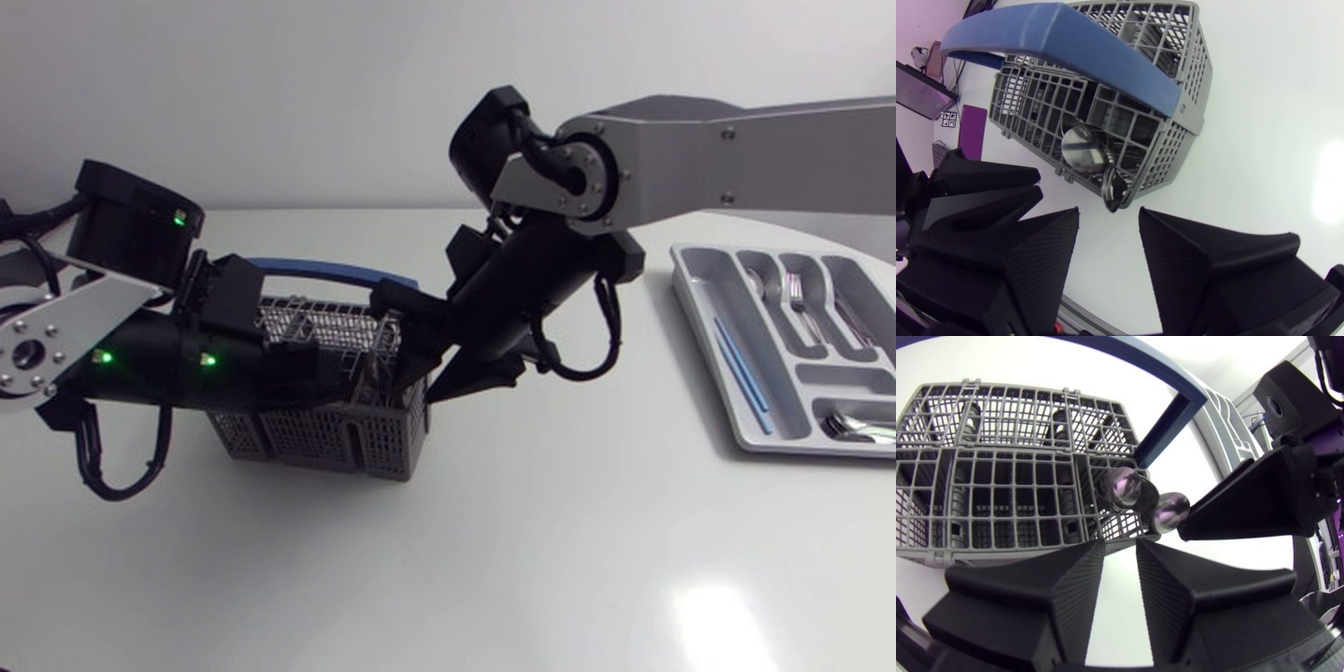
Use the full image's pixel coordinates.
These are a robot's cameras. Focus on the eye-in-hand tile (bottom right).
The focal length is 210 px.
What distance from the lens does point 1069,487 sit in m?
0.14

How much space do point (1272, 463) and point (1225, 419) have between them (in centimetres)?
66.6

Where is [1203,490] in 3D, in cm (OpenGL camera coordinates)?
(17.5, 2.7, -42.0)

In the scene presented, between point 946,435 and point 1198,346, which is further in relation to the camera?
point 1198,346

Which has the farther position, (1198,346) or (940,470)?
(1198,346)

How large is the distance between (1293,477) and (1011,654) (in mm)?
127

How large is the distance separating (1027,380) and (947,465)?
285 millimetres

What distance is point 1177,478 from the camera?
39.1 cm

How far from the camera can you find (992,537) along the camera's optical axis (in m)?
0.10

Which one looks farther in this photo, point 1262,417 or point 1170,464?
point 1262,417

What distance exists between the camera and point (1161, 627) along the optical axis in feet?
0.20

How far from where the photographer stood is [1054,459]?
14.3 centimetres

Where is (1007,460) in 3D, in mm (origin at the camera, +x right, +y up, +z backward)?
(-75, 28, -125)

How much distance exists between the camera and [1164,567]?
0.208ft

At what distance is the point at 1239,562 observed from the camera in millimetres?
396

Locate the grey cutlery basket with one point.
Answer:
(999, 496)

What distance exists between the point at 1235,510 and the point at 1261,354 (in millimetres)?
1228

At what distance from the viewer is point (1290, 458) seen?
0.269 ft
